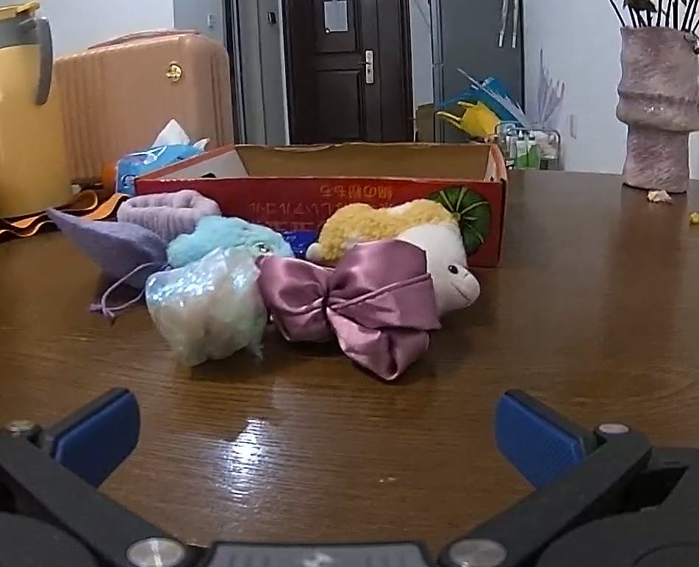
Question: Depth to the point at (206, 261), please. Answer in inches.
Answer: Roughly 11.9 inches

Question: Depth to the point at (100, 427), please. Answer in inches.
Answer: Roughly 4.1 inches

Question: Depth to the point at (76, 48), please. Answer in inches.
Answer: Roughly 111.1 inches

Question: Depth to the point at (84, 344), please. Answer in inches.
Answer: Roughly 12.6 inches

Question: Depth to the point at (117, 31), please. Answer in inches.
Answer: Roughly 109.2 inches

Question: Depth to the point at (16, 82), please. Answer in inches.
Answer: Roughly 24.3 inches

